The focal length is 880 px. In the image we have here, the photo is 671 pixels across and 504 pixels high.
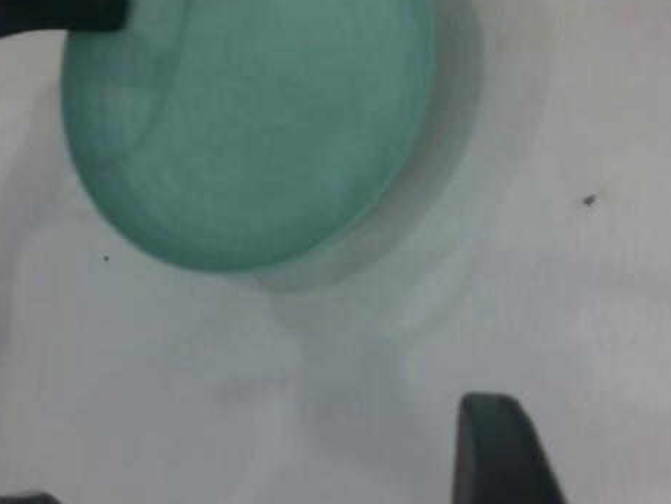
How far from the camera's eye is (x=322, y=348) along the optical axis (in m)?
0.403

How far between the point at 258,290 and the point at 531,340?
159 millimetres

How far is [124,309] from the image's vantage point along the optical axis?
0.488 m

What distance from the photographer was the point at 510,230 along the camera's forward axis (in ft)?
1.119

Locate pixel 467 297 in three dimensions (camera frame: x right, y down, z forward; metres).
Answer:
(0.051, 0.018, 0.349)

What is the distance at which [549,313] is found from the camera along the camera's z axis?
0.321 metres

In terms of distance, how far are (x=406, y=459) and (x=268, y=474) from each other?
8.4 cm

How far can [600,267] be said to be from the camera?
0.311m

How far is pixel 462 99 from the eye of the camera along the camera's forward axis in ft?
1.204

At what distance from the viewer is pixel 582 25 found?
0.336 m

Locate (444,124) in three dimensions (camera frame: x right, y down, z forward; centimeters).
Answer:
(4.5, -5.3, 37.1)

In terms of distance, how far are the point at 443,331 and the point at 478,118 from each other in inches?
3.43

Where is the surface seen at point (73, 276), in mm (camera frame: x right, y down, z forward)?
(-151, 14, 504)

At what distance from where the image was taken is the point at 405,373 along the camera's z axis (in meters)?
0.364

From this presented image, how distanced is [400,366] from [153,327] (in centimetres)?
16.8

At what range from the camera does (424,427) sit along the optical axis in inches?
13.85

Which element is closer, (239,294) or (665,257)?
(665,257)

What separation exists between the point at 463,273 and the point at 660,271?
79 millimetres

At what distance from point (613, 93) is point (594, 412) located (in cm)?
11.1

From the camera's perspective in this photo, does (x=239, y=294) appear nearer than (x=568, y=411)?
No
